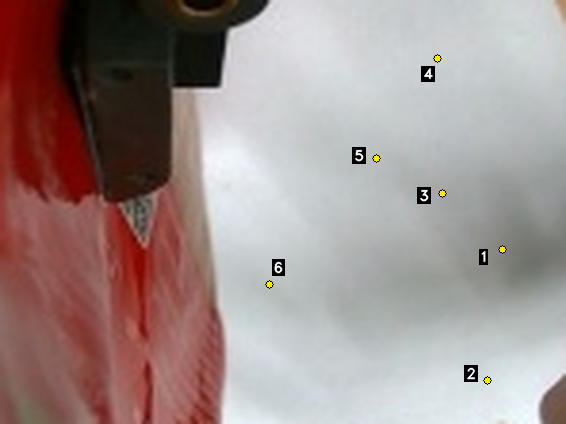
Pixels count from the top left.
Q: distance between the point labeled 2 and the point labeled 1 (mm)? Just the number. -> 93
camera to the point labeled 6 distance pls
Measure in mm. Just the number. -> 283
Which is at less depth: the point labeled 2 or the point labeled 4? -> point labeled 4
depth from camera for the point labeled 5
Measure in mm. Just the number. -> 254
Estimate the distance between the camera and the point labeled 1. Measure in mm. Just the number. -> 309
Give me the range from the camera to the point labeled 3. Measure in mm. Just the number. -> 275
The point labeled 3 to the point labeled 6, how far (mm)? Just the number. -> 63
